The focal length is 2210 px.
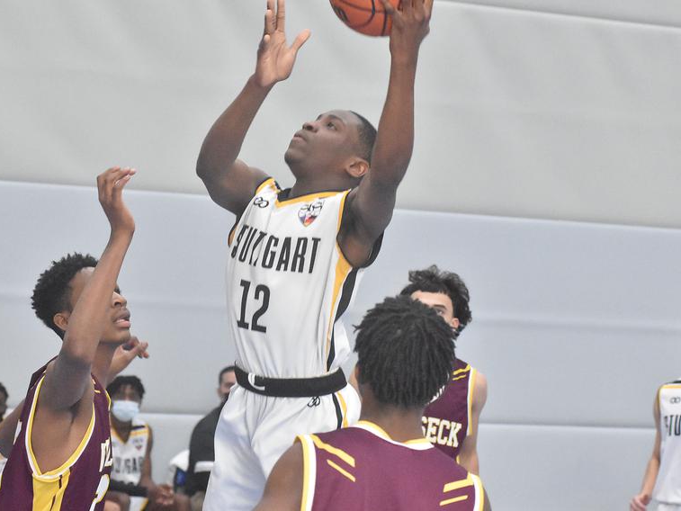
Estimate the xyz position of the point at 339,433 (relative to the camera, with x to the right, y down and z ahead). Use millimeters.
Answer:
(-2, 331, 4118)

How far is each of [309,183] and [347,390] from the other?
624 mm

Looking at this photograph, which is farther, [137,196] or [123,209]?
[137,196]

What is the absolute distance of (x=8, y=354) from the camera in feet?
37.5

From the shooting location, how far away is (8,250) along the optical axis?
1151 cm

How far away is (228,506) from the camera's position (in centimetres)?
595

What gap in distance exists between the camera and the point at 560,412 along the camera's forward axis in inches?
508

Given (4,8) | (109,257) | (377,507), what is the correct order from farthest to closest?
(4,8), (109,257), (377,507)

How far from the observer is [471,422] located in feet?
29.5

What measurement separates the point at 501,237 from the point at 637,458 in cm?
158

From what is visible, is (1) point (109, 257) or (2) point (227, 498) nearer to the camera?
(1) point (109, 257)

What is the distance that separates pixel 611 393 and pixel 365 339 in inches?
352

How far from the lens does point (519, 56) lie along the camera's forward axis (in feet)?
42.5

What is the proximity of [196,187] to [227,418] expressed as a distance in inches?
235

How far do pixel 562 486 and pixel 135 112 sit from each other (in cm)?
338

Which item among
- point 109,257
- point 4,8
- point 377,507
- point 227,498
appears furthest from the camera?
point 4,8

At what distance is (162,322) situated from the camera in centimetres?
1186

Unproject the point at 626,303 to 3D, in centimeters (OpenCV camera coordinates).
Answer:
(170, 29, 1315)

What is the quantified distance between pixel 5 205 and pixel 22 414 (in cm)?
656

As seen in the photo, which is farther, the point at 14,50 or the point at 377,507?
the point at 14,50

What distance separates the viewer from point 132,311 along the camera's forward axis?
11731mm

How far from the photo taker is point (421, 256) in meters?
12.6

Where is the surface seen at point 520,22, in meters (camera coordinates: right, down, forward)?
(1.06, -1.37, 13.01)
